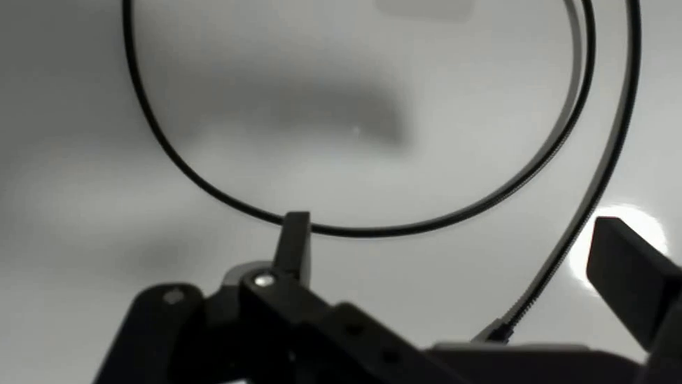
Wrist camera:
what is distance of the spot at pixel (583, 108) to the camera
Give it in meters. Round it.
0.24
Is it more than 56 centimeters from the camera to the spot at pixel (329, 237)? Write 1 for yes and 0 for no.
0
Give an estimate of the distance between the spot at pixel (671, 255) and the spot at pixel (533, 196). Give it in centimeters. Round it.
8
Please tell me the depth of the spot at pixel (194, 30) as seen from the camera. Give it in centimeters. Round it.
23
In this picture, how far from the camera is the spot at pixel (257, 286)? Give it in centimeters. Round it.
11
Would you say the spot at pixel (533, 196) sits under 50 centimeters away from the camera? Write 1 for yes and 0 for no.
1
